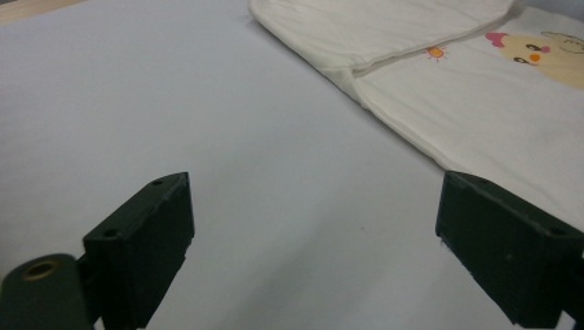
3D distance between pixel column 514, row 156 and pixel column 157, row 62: 28.4 centimeters
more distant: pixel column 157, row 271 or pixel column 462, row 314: pixel column 462, row 314
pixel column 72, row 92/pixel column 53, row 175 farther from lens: pixel column 72, row 92
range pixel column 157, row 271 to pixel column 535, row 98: 29.6 centimeters
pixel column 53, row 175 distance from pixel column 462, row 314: 24.4 centimeters
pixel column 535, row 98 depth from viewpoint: 24.0 centimeters
